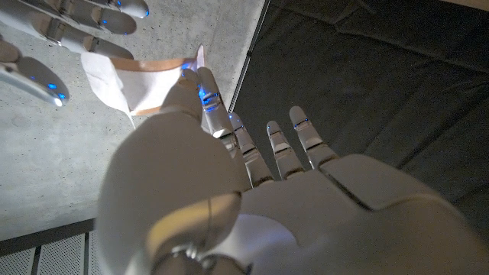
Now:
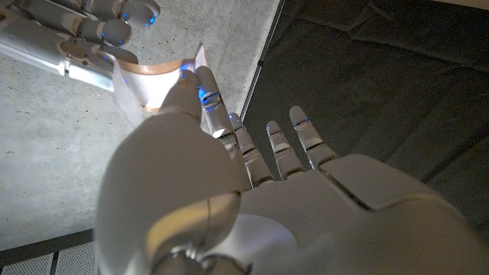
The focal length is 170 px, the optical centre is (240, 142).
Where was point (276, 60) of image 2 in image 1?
[265, 51]
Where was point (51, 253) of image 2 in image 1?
[33, 248]
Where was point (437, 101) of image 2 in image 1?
[412, 93]
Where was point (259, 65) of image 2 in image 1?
[248, 55]
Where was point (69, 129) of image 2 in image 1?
[47, 118]
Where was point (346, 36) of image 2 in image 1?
[332, 28]
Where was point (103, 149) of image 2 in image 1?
[86, 140]
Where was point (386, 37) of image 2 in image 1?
[369, 30]
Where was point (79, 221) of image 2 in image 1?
[62, 215]
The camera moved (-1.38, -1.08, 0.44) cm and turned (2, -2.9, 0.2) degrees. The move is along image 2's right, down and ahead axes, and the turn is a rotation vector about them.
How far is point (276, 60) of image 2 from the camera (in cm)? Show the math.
Same point in image 1: (265, 51)
Lens distortion: small, but non-square pixels can throw off triangulation
Estimated depth ≈ 82.7 cm
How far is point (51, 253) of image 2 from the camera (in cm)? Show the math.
Same point in image 1: (33, 248)
Lens distortion: small, but non-square pixels can throw off triangulation
Estimated depth ≈ 100.8 cm
